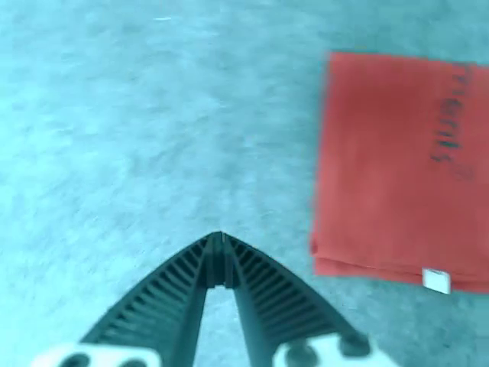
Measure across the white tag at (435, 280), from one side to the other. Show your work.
Physical span ≈ 1.3 cm
Opposite edges: (434, 289), (438, 271)
Span in pixels = √((438 − 434)² + (289 − 271)²) = 18 px
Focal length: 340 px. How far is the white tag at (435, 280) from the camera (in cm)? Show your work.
Depth = focal length × physical span / span in pixels = 340 × 1.3 / 18 = 24.6 cm
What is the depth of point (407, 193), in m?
0.235
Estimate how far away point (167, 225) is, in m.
0.258
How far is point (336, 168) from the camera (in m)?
0.240
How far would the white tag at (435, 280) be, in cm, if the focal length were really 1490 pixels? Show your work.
Depth = focal length × physical span / span in pixels = 1490 × 1.3 / 18 = 107.6 cm
